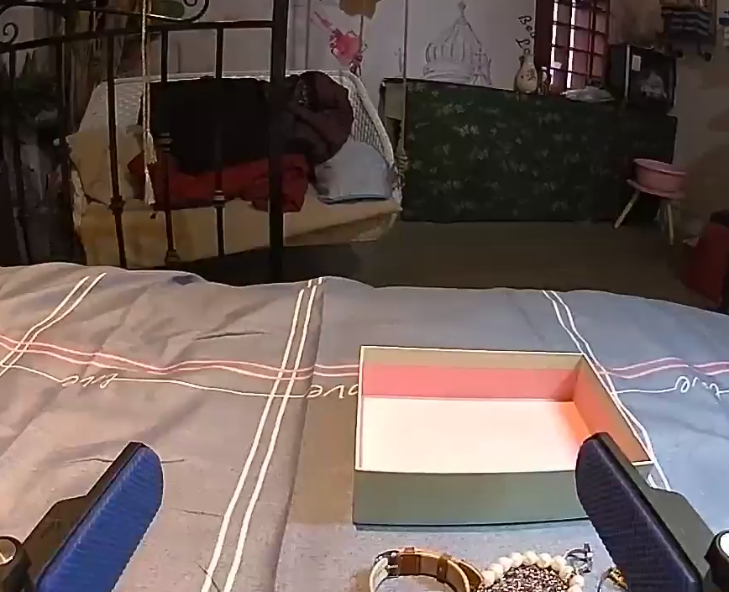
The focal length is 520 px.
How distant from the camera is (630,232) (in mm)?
2818

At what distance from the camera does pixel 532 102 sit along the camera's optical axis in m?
2.59

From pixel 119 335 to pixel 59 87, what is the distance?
2.01 m

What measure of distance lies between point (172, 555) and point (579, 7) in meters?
3.54

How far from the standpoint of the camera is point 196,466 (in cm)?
36.0

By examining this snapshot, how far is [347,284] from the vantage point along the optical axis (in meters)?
0.66

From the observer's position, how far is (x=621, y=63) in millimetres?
2778

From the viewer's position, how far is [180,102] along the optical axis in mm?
1657

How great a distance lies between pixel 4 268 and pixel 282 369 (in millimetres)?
507

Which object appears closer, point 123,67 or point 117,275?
point 117,275

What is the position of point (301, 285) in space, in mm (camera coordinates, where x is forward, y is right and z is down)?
(650, -80, -13)

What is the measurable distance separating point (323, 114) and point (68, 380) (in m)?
1.63

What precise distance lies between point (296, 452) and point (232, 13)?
2659 mm

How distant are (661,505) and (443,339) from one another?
1.548ft

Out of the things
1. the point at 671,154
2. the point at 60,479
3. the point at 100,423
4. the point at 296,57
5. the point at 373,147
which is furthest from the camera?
the point at 671,154

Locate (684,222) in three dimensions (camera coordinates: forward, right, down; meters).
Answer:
(2.792, 2.026, -0.463)

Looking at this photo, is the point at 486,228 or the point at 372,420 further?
the point at 486,228

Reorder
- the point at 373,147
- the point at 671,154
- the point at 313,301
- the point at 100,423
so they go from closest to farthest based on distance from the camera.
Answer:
the point at 100,423, the point at 313,301, the point at 373,147, the point at 671,154

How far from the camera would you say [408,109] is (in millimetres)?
2466

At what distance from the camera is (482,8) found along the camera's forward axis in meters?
2.70

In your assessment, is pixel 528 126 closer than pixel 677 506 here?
No

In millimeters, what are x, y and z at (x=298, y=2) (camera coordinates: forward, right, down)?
(2453, -360, -1582)

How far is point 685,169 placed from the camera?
9.255 feet
